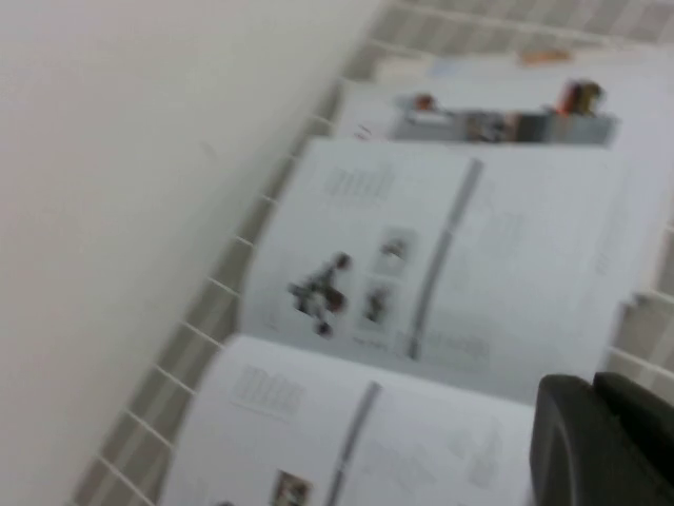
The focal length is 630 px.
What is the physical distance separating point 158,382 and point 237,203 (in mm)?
190

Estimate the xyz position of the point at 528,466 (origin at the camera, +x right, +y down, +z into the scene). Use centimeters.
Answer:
(13.4, 14.1, 44.1)

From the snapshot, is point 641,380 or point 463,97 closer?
point 641,380

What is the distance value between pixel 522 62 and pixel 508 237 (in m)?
0.192

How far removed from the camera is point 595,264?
18.72 inches

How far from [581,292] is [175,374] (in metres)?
0.375

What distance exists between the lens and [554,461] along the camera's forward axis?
9.9 cm

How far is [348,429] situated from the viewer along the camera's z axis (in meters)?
0.500

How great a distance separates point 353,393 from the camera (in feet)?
1.684

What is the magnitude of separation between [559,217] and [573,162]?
0.051m

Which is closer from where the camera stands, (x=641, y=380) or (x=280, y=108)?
(x=641, y=380)

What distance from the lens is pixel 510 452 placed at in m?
0.453

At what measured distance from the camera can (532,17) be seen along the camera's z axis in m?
0.624

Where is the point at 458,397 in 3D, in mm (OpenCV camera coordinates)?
(95, 103, 483)

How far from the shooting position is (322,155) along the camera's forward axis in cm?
66.2

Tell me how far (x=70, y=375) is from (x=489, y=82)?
18.31 inches

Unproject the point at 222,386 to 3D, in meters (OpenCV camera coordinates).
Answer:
(-0.099, 0.112, 0.570)

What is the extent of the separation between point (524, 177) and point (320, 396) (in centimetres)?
25.0

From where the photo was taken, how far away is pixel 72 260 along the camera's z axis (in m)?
0.497

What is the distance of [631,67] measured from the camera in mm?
547
